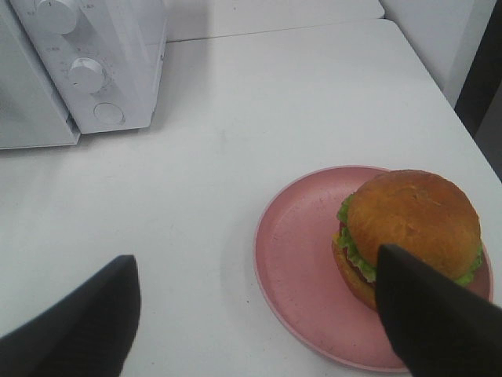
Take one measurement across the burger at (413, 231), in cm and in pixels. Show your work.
Physical size ≈ 12.7 cm
Endpoints: (334, 253), (478, 215)
Size in the image = sqrt((478 - 334)^2 + (253 - 215)^2) = 149 px
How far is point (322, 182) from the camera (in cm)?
43.2
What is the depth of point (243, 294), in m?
0.37
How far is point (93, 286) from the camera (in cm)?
9.5
